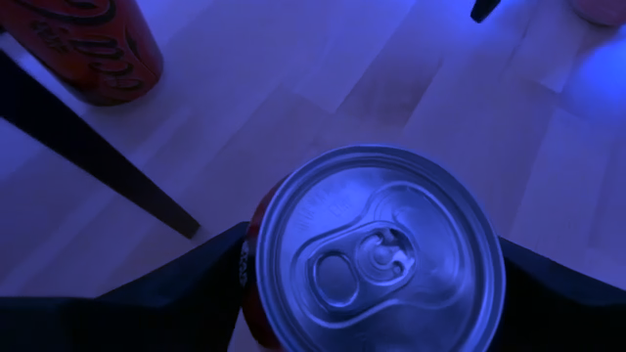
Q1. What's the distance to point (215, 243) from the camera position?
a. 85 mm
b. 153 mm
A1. a

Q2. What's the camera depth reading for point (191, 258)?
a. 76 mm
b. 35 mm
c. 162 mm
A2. a

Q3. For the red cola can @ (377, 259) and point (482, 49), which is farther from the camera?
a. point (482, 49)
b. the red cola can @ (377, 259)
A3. a

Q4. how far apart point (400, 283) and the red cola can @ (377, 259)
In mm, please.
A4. 8 mm

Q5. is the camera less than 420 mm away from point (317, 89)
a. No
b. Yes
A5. b

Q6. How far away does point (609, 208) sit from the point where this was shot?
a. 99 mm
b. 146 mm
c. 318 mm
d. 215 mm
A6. d

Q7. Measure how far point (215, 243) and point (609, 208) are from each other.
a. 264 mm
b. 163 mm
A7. a

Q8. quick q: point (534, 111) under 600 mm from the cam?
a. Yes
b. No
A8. a

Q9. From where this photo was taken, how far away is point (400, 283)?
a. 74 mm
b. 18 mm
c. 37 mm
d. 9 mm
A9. a

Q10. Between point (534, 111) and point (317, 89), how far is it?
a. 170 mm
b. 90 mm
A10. a

